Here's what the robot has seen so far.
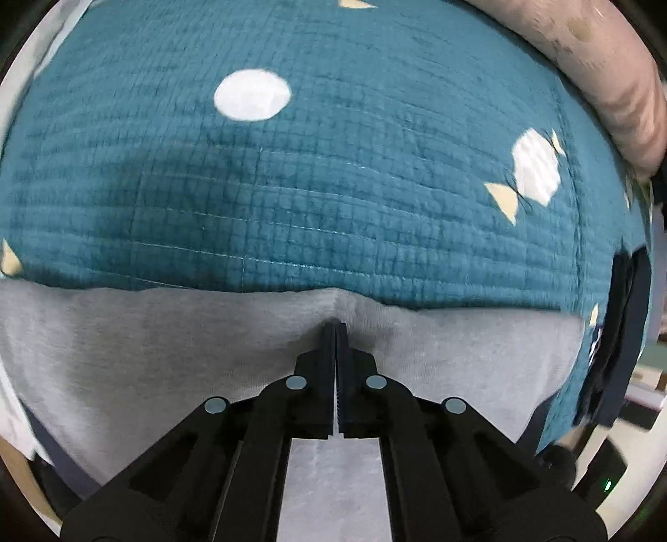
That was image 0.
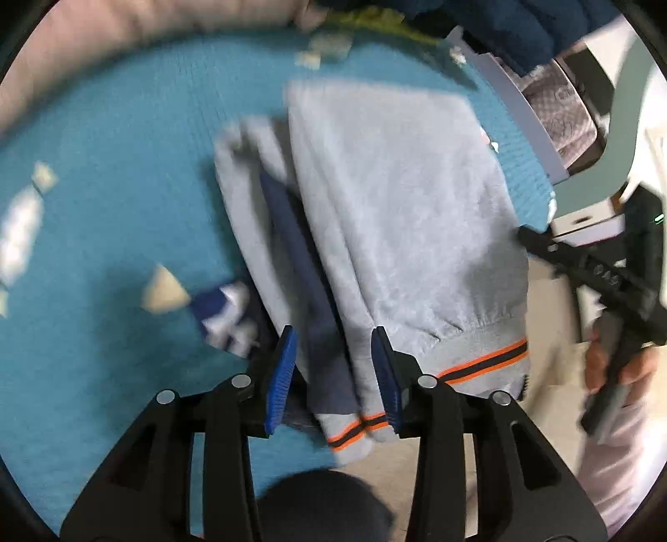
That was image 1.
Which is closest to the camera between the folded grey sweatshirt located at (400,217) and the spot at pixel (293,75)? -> folded grey sweatshirt located at (400,217)
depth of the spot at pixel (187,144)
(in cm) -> 18.7
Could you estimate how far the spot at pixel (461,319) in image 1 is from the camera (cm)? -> 18.2
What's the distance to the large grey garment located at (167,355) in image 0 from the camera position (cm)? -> 9.6
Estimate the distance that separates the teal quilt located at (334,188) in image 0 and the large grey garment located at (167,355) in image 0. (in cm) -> 11.4
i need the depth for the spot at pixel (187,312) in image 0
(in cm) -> 9.9
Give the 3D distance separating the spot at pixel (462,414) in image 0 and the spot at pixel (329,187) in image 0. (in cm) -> 11.2
